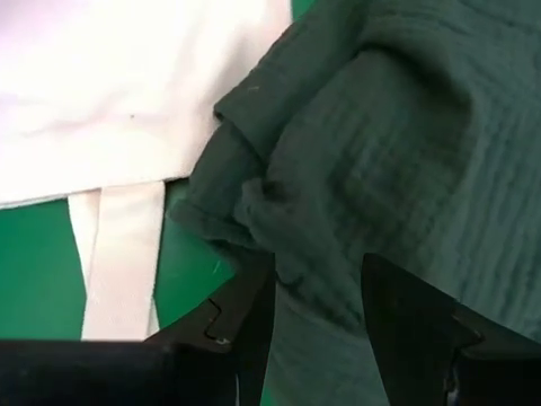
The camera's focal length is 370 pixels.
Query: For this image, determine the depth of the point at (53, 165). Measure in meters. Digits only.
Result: 0.148
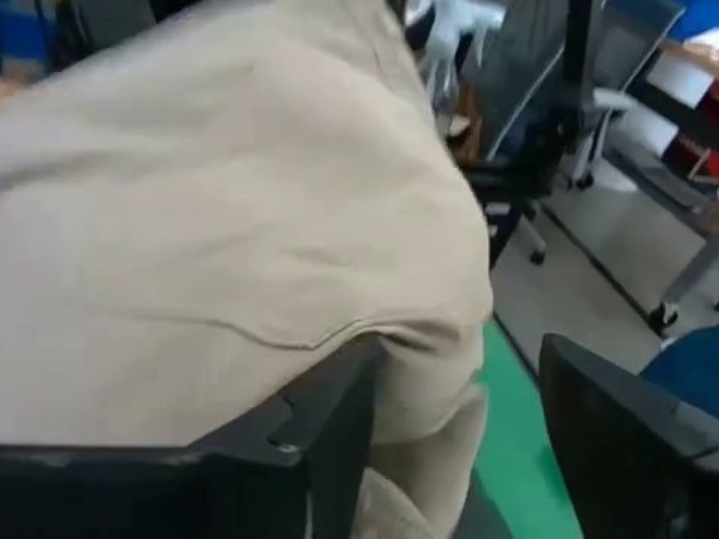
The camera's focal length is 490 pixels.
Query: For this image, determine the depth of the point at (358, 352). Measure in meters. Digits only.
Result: 0.094
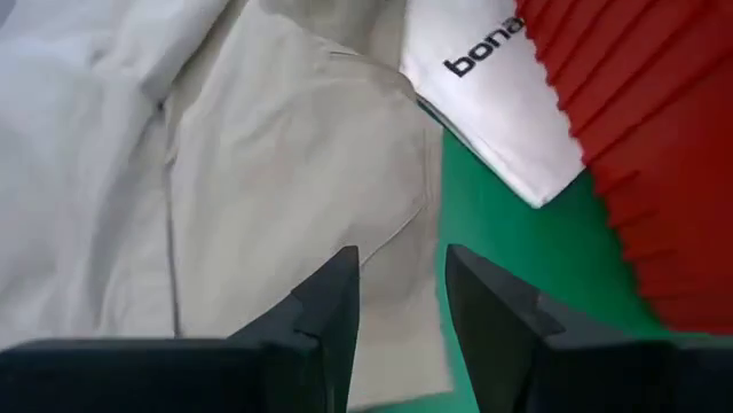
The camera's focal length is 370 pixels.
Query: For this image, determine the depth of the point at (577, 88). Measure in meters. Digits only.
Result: 0.352
